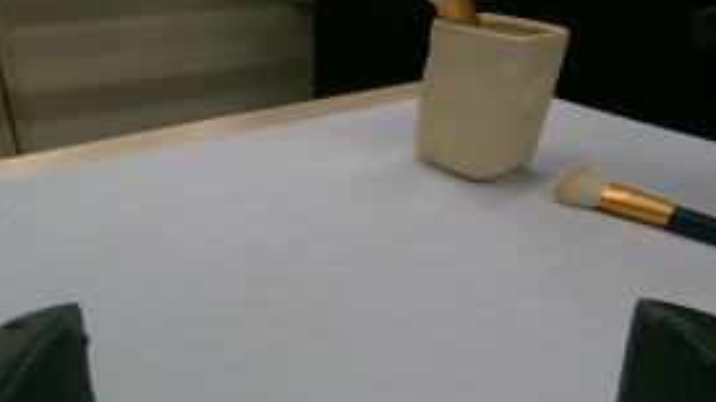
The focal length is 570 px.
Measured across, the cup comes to 9.4cm.
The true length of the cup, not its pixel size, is 13.5cm.
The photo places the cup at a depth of 39.1cm.
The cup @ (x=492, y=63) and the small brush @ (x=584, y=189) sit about 11.2cm from each other.
